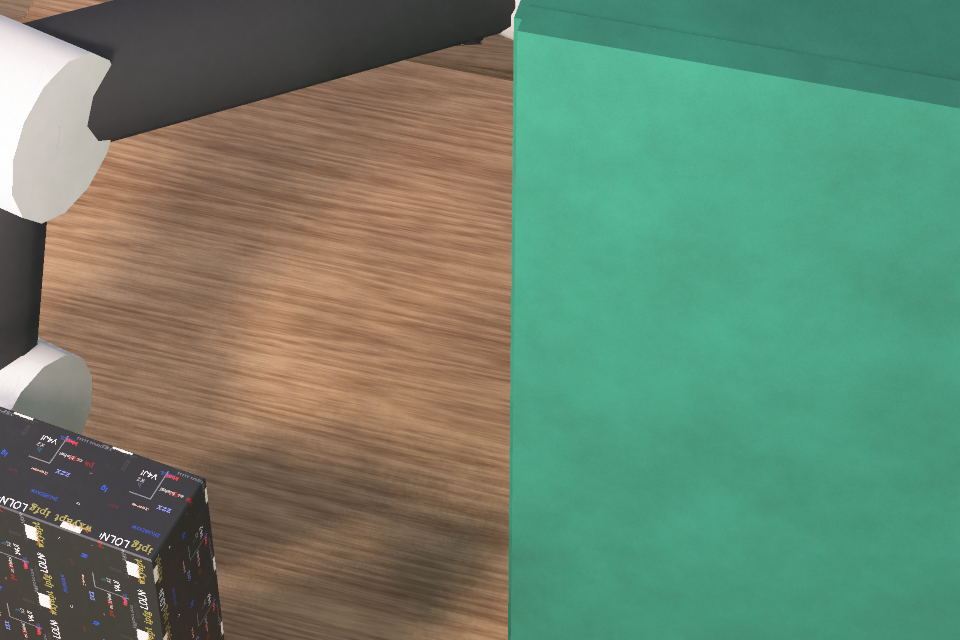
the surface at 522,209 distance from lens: 126 cm
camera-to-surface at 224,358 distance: 189 cm
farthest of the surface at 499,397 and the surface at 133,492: the surface at 499,397
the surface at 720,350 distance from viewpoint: 130 cm
